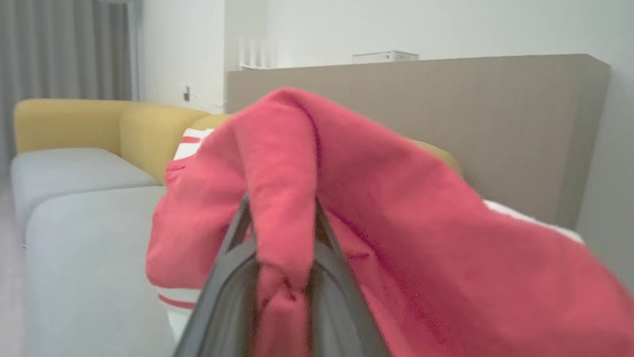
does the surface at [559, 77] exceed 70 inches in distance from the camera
no

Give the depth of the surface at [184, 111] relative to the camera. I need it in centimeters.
169.1 centimeters

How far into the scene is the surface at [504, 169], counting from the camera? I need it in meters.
0.851 meters

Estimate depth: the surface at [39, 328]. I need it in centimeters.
59.2 centimeters

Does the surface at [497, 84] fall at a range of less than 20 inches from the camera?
no

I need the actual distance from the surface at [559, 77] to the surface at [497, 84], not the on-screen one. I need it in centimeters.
12.1 centimeters

